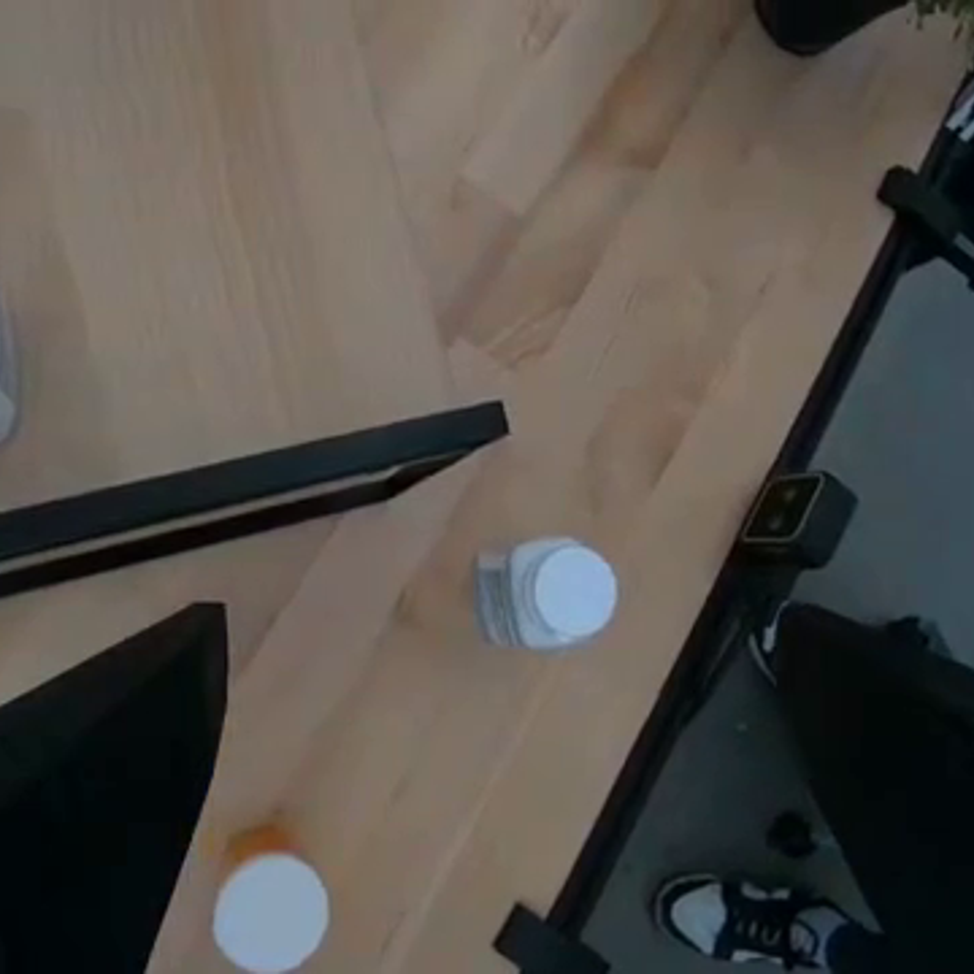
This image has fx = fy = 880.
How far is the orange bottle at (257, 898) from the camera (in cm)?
34.9
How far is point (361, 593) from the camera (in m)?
0.441
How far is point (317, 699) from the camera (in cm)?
42.9
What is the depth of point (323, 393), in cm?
29.8
